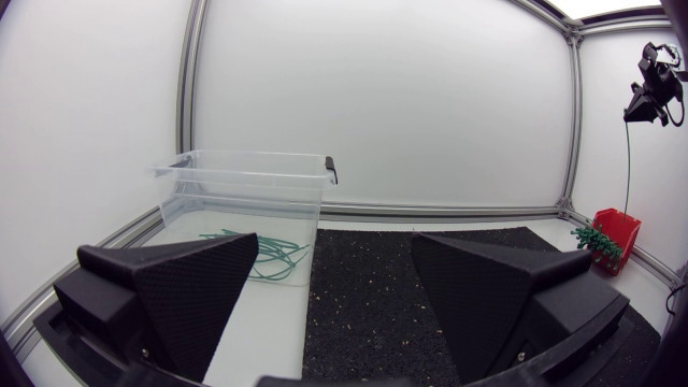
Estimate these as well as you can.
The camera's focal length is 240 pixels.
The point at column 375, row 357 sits 8.0 inches from the camera.
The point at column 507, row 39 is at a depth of 21.6 inches.
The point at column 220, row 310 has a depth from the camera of 2.8 inches.
